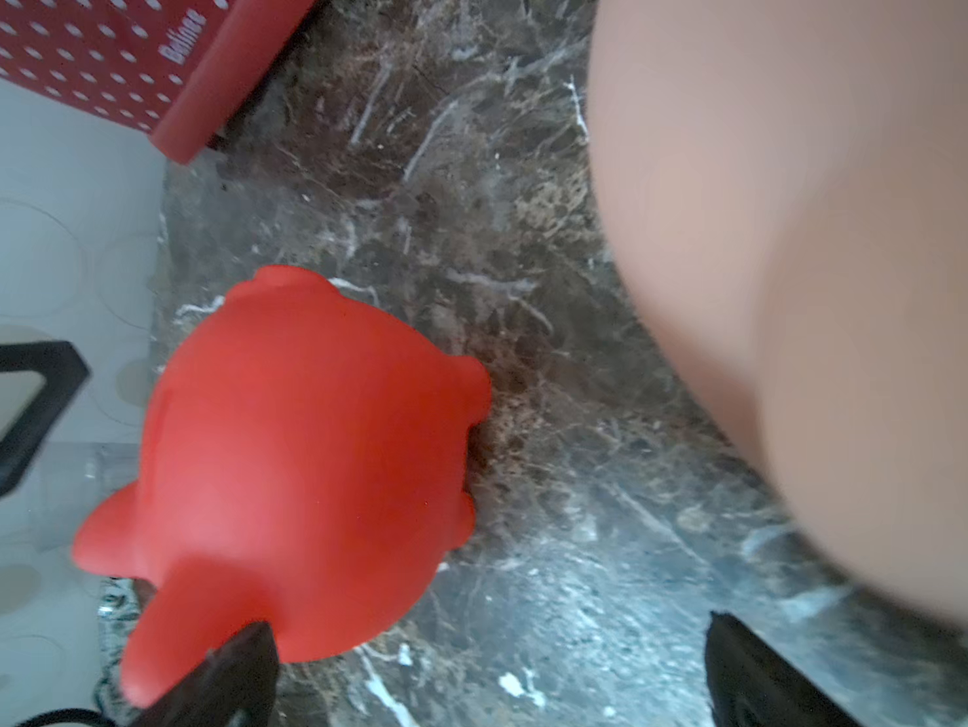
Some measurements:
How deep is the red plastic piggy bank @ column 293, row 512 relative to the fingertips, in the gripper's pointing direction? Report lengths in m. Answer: About 0.024 m.
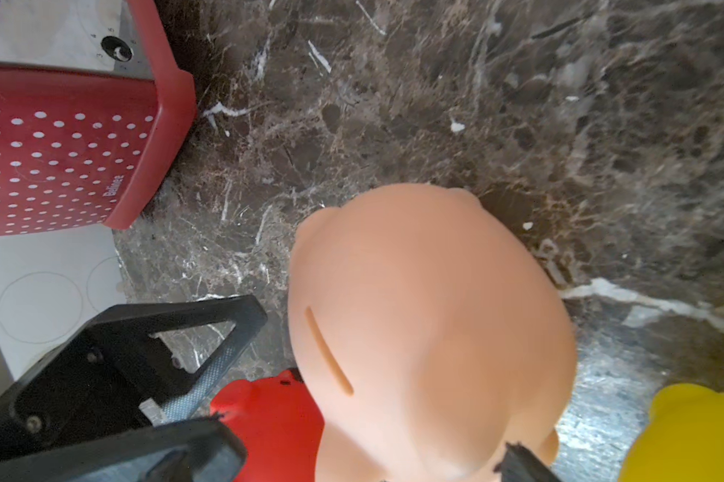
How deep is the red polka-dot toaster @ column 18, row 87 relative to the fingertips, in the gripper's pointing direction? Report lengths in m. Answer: About 0.191 m.
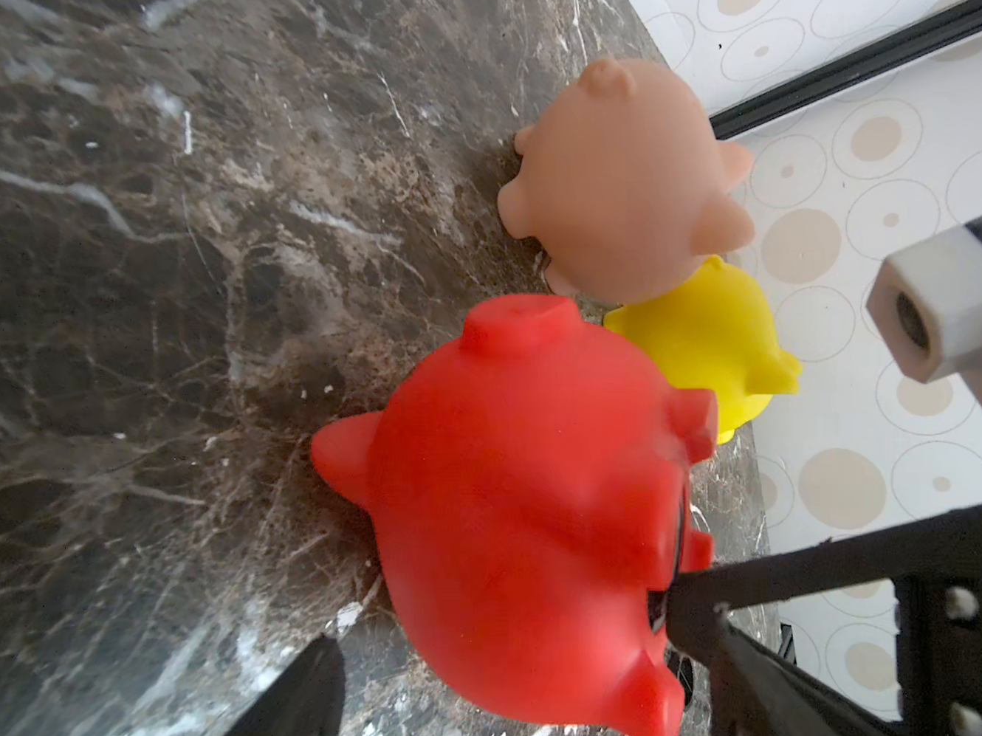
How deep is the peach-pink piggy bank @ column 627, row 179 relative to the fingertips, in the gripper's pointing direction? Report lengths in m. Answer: About 0.183 m.
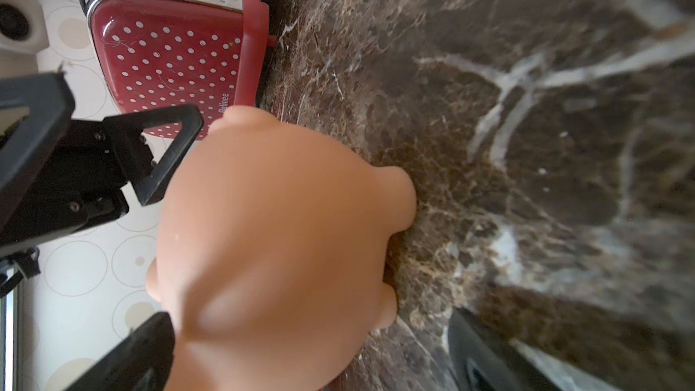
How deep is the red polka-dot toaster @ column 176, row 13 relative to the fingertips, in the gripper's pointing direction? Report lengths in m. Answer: About 0.251 m.
